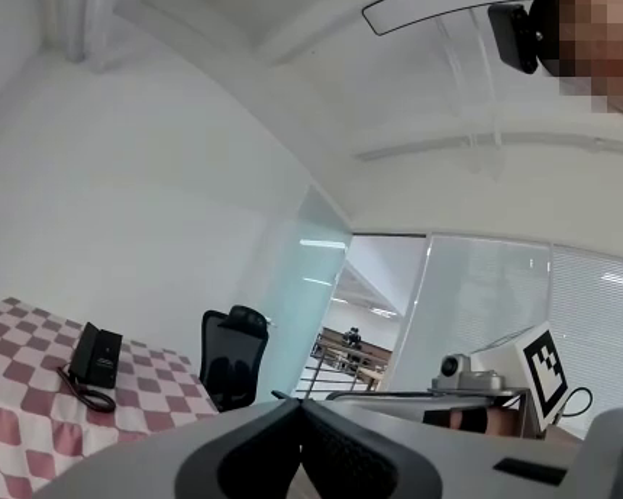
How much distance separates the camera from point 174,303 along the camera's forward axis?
1.33m

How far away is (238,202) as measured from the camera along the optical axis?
5.585 ft

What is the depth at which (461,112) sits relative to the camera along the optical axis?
1.95 metres

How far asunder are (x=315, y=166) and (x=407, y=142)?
1.21 m

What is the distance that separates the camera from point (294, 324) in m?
2.11

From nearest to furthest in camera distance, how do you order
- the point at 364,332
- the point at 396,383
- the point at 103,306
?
the point at 103,306 < the point at 396,383 < the point at 364,332

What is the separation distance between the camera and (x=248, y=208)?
1.77m

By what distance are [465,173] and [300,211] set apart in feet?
6.10

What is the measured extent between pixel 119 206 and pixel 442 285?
2.56 m

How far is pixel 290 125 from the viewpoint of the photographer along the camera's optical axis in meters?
2.33

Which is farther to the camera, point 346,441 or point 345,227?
point 345,227

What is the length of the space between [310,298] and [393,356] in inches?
39.66

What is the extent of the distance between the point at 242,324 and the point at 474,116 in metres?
2.93

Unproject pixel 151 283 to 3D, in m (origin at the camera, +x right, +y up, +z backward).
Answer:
(-1.058, -0.189, -1.232)

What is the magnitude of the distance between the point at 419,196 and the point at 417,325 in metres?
1.43

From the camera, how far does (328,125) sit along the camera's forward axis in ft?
8.64

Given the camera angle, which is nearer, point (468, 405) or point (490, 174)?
point (468, 405)

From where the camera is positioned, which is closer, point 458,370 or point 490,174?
point 458,370

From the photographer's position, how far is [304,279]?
2.21 meters

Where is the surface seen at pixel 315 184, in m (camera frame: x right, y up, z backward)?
(0.039, 0.669, -2.276)

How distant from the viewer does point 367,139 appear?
281.7cm

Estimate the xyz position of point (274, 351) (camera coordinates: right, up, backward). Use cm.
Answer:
(-35.5, -97.8, -192.6)

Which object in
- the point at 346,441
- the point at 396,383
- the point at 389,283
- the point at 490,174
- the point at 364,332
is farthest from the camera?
the point at 364,332
